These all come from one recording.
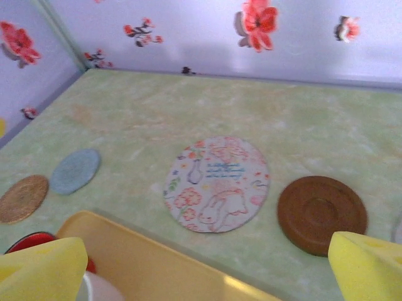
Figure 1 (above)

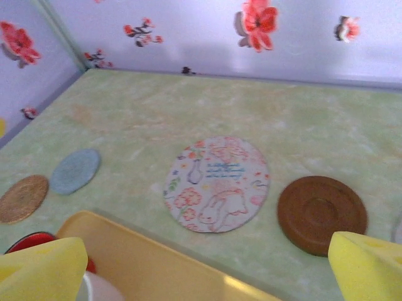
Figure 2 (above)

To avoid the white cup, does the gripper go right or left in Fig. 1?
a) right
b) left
a
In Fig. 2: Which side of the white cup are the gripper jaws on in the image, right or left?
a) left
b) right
b
